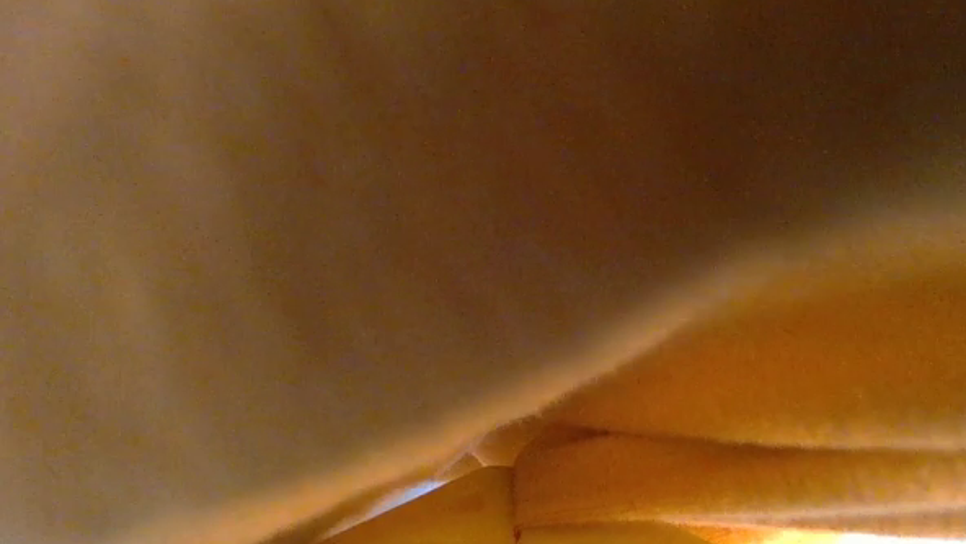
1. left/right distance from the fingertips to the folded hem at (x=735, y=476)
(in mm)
24 to the right
